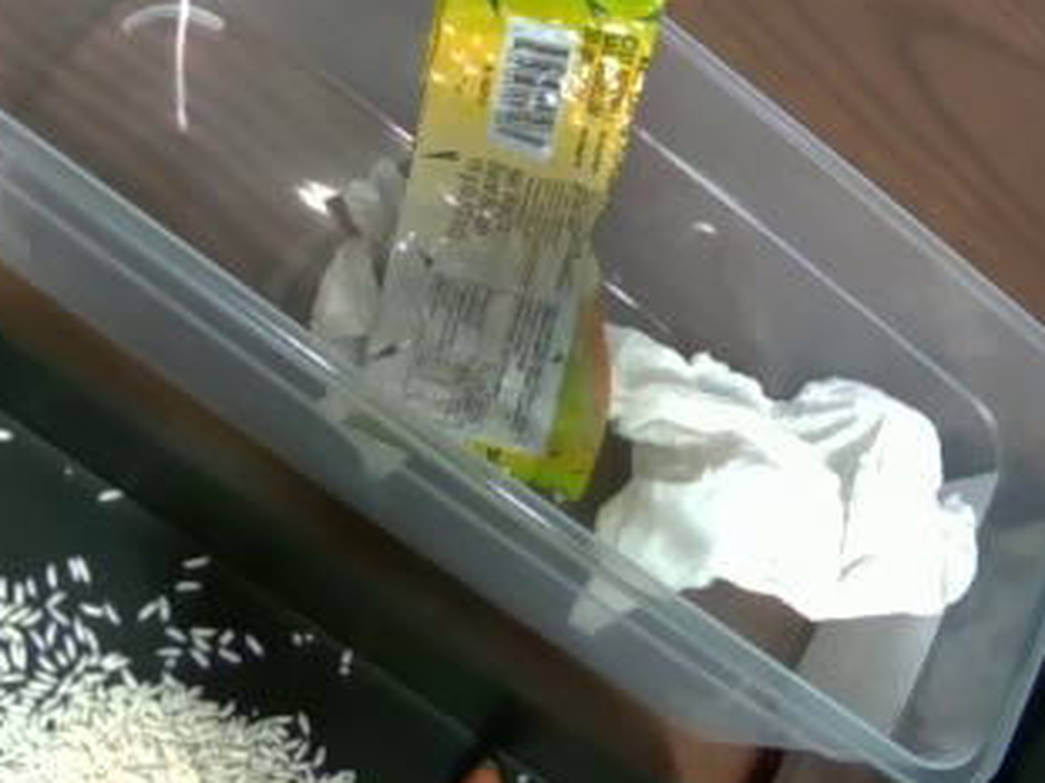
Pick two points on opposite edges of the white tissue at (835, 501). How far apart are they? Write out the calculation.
Actual span ~ 9.8 cm
Edges: (632, 454), (972, 533)
Span in pixels = sqrt((972 - 632)**2 + (533 - 454)**2) = 349 px
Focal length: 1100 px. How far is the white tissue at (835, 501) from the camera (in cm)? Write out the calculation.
Distance = focal length * actual span / span in pixels = 1100 * 9.8 / 349 = 30.9 cm
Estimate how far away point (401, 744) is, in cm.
31.5
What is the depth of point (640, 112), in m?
0.299
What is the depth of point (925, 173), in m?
0.425
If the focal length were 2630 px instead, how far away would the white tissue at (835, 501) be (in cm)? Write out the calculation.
Distance = focal length * actual span / span in pixels = 2630 * 9.8 / 349 = 73.9 cm
